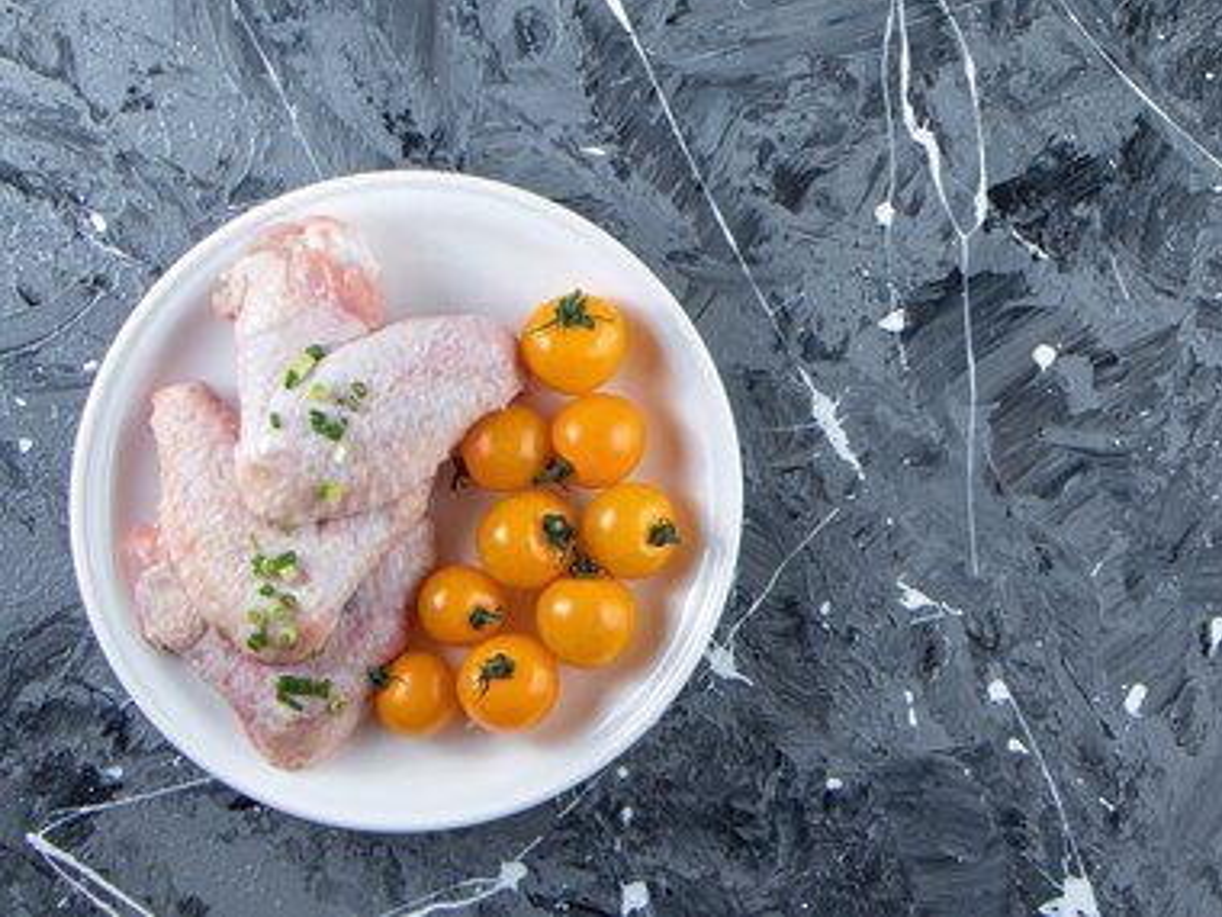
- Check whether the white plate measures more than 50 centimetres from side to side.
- nope
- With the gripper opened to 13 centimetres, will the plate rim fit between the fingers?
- nope
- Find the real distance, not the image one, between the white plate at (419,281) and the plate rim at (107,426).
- 11.0 centimetres
